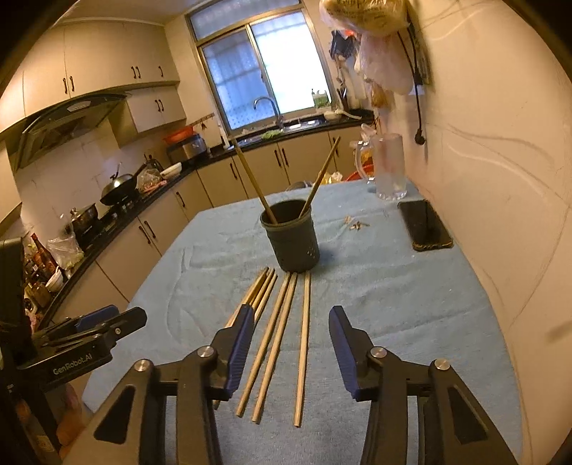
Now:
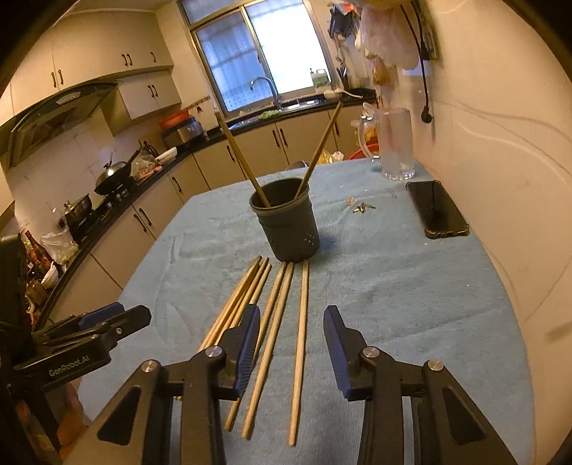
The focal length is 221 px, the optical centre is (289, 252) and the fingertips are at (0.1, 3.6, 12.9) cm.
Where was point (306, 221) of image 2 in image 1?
[308, 237]
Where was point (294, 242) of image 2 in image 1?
[297, 255]
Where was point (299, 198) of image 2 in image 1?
[303, 217]
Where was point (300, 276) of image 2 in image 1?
[303, 284]
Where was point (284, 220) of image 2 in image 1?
[289, 236]
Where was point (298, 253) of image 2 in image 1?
[301, 264]
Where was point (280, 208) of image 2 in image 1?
[287, 225]
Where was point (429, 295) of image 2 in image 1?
[415, 299]
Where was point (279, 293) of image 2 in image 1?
[284, 298]
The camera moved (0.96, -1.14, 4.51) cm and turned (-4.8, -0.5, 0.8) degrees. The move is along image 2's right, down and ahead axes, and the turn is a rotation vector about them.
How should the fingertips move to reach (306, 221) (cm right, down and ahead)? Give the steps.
Match in image 1: (308, 237)
Lens distortion: small
Corrected for the turn = (308, 237) rotated by (4.8, 0.5, -0.8) degrees = (310, 218)
Disparity in x = 310 − 306 = 4 px, too small to triangulate
Depth by eye ≈ 28.8 cm
Right of the camera = (x − centre x) × depth / focal length = (306 − 289) × 28.8 / 221 = 2.2 cm
Down from the camera = (y − centre y) × depth / focal length = (221 − 252) × 28.8 / 221 = -4.0 cm
Offset = (right, down, depth) − fingertips = (2.2, -4.0, 28.8) − (0.1, 3.6, 12.9) = (2.1, -7.6, 15.9) cm
Between the fingers? no
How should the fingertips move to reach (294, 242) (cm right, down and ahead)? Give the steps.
Match in image 1: (297, 255)
Lens distortion: small
Corrected for the turn = (297, 255) rotated by (4.8, 0.5, -0.8) degrees = (299, 236)
Disparity in y = 236 − 242 = -6 px, too small to triangulate
Depth by eye ≈ 29.8 cm
Right of the camera = (x − centre x) × depth / focal length = (294 − 289) × 29.8 / 221 = 0.7 cm
Down from the camera = (y − centre y) × depth / focal length = (242 − 252) × 29.8 / 221 = -1.3 cm
Offset = (right, down, depth) − fingertips = (0.7, -1.3, 29.8) − (0.1, 3.6, 12.9) = (0.6, -4.9, 16.9) cm
Between the fingers? no
